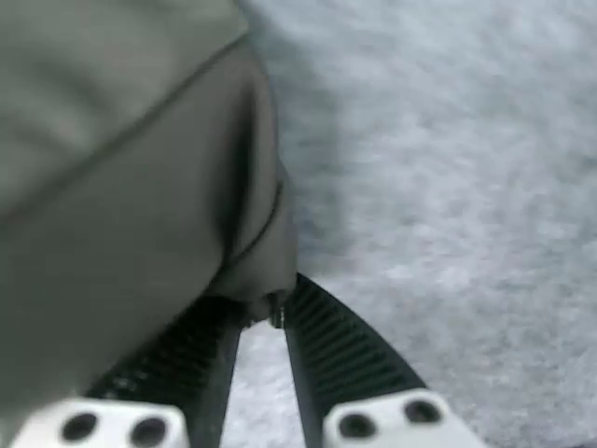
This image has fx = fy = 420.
[request] Is the spot at (169, 368) more remote from the camera than the spot at (371, 207)? (yes/no)
[reply] No
[request] Is the spot at (196, 314) more remote from the camera than the spot at (370, 384)? (yes/no)
[reply] Yes
[request] What's the distance to the spot at (338, 343) from the camera position, in inches? Round it.
[reply] 4 in
[request] Where along the depth axis is the spot at (252, 165), counting from the camera, in inches? Round it.
[reply] 4 in
[request] I want to know how far the spot at (544, 92) is from the spot at (371, 207). In inches, please. Round it.
[reply] 2 in
[request] i need the depth for the spot at (544, 92)
In inches, please. Round it.
[reply] 4 in
[request] Report the point-to-point distance between the spot at (370, 384) and the spot at (196, 314). In inches, please. Round it.
[reply] 2 in
